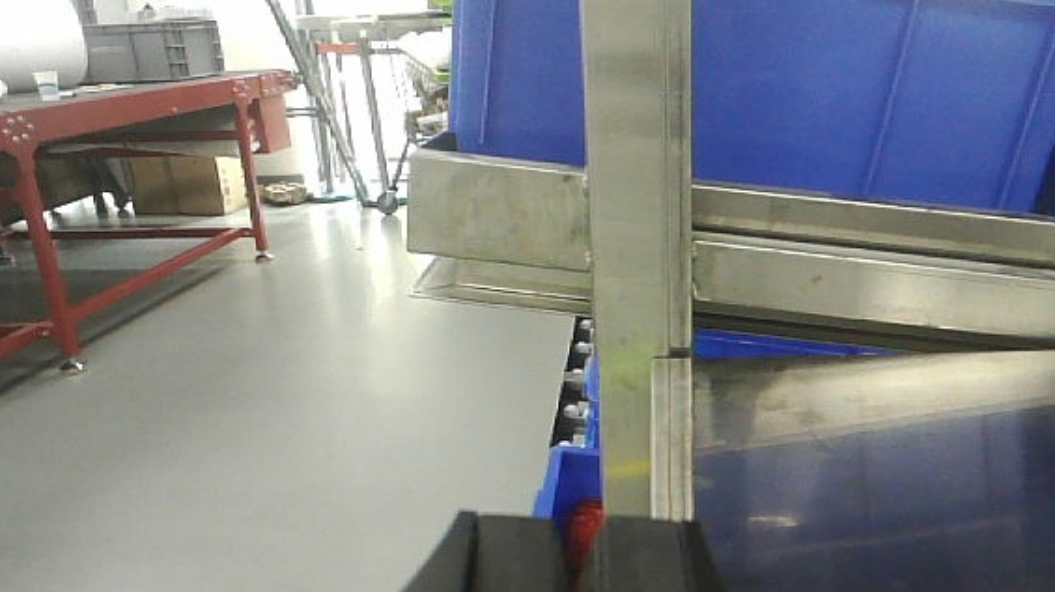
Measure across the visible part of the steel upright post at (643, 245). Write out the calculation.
Physical span: about 6.2 cm
Edges: (590, 245), (690, 245)
Apparent span = 690 - 590 = 100 px
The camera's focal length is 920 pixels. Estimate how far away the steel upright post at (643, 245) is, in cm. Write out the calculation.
Distance from the camera = focal length * physical span / apparent span = 920 * 6.2 / 100 = 57.0 cm
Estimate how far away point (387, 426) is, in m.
2.447
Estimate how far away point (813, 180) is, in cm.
68.1
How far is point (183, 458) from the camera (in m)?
2.290
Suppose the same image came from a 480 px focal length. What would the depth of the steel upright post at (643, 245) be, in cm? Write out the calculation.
Distance from the camera = focal length * physical span / apparent span = 480 * 6.2 / 100 = 29.8 cm
